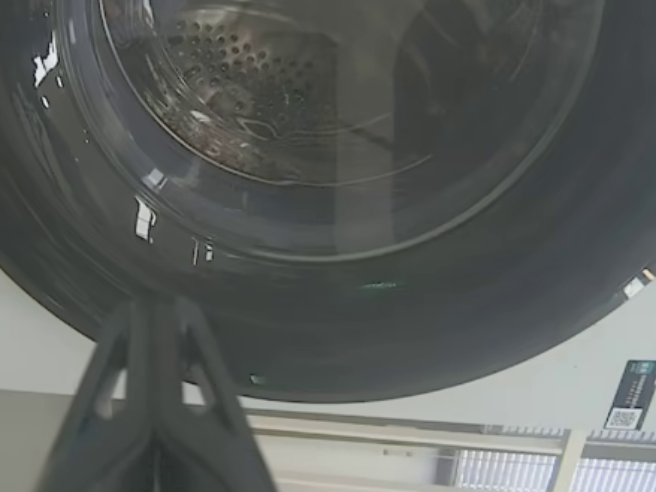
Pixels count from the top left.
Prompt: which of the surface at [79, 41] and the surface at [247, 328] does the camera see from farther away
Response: the surface at [247, 328]

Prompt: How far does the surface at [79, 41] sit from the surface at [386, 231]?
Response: 20.4 cm

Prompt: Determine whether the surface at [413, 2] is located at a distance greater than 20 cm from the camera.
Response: yes

